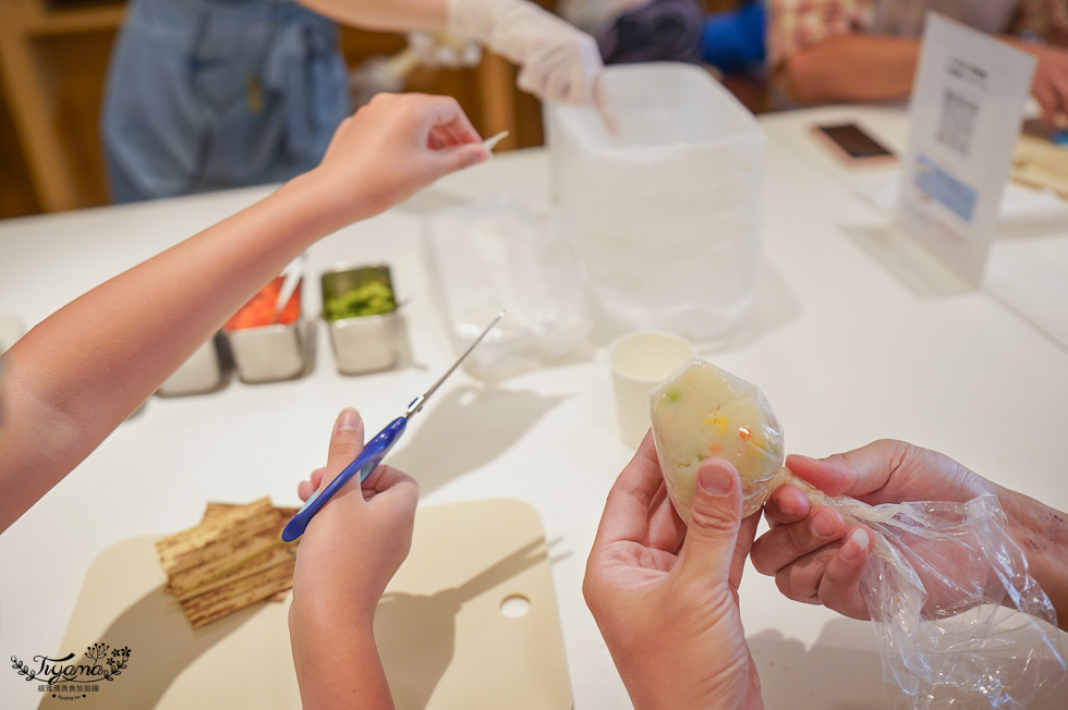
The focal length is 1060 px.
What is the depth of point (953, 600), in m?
0.636
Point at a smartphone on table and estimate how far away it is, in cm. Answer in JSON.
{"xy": [852, 144], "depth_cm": 118.7}
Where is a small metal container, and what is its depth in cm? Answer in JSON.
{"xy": [362, 330], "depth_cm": 86.3}
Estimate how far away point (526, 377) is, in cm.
88.4
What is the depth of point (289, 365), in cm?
88.2
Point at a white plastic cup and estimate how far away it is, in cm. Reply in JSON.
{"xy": [642, 376], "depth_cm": 82.7}
